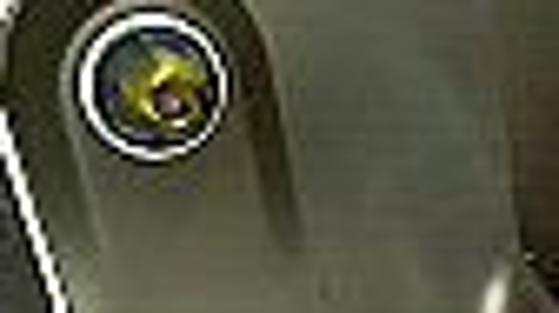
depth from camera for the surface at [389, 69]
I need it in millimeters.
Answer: 279 mm
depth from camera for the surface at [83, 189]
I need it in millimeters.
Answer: 231 mm
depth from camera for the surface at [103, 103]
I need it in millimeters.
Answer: 223 mm
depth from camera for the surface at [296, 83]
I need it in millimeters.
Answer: 263 mm
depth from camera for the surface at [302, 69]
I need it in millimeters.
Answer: 264 mm
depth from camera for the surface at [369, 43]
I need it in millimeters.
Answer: 274 mm
